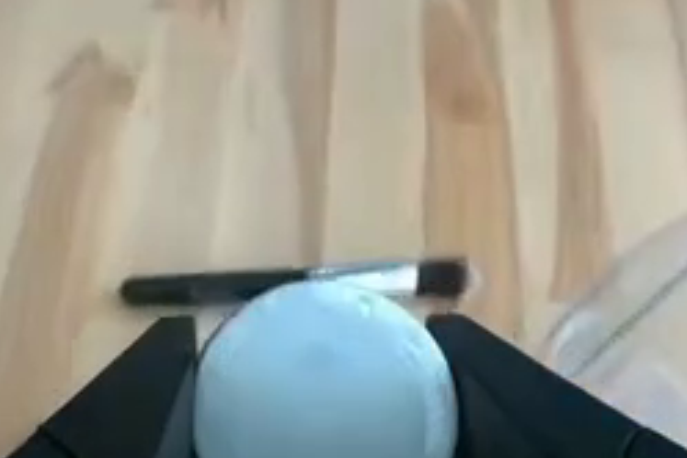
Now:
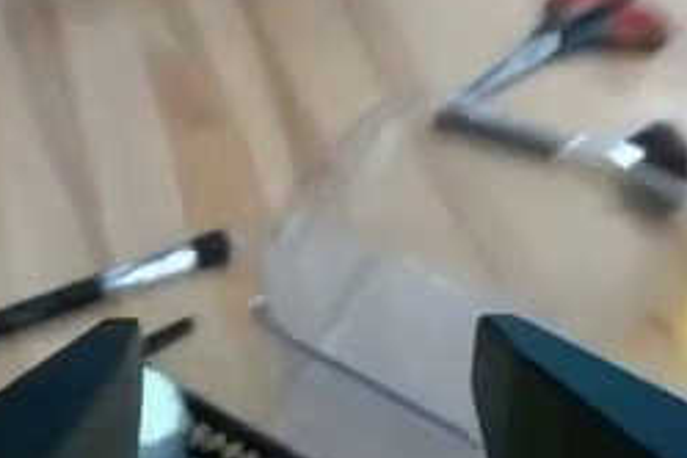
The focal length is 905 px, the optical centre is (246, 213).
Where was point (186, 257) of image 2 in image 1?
[407, 277]
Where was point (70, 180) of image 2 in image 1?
[301, 138]
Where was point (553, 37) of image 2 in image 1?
out of view
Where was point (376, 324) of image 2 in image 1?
hidden
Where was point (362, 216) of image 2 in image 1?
[627, 291]
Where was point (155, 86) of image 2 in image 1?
[426, 52]
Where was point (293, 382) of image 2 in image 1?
out of view
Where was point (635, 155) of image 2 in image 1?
out of view
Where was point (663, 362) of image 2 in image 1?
out of view
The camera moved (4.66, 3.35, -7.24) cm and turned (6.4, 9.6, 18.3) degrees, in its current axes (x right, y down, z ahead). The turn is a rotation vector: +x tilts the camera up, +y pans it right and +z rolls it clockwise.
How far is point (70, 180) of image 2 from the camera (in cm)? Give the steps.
Match in image 1: (301, 138)
Lens distortion: small
Without the rotation = (301, 138) rotated by (-6.4, -9.6, -18.3) degrees = (141, 248)
Shift in x = 141 − 70 = 71 px
Pixels from centre = 141 − 246 = -105 px
Depth = (focal length × move right − pixels from centre × move ahead) ÷ shift = (905 × 4.66 − (-105) × (-7.24)) ÷ 71 = (4217.3 − 760.2) ÷ 71 = 3457.1 ÷ 71 = 48.7 cm
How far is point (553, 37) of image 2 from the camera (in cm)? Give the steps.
Match in image 1: out of view, so can't triangulate
Depth ≈ 58.6 cm
